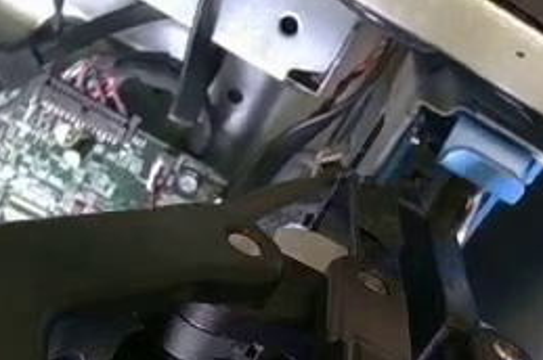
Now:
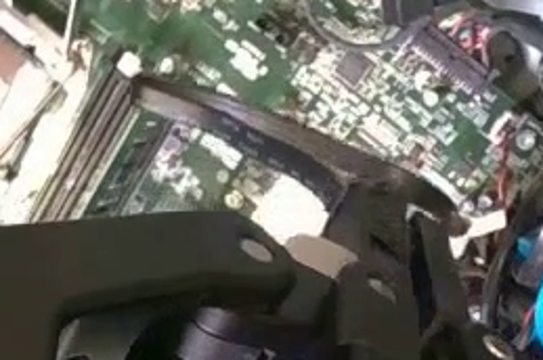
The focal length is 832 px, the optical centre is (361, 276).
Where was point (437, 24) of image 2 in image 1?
[59, 75]
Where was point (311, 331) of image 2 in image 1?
on the gripper
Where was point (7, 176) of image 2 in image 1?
out of view
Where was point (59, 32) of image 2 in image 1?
out of view
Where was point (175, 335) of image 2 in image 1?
on the gripper
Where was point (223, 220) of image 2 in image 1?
on the gripper
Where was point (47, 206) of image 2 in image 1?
out of view
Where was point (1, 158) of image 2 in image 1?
out of view
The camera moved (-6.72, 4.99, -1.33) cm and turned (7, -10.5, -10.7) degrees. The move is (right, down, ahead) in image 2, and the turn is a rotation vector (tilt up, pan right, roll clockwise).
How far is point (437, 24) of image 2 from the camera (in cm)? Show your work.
Same point in image 1: (59, 75)
Lens distortion: small
With the camera's turn undone = (59, 75) rotated by (-7, 10.5, 10.7) degrees = (257, 151)
Disparity in x = 257 - 437 = -180 px
Pixels from centre = 257 - 361 = -104 px
Depth = (focal length × move right - pixels from centre × move ahead) / disparity = (832 × (-6.72) - (-104) × (-1.33)) / (-180) = (-5591.04 - 138.32) / (-180) = -5729.36 / (-180) = 31.8 cm
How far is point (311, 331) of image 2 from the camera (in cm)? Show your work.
Same point in image 1: it moves with the camera, so can't triangulate
Depth by eye ≈ 11.0 cm
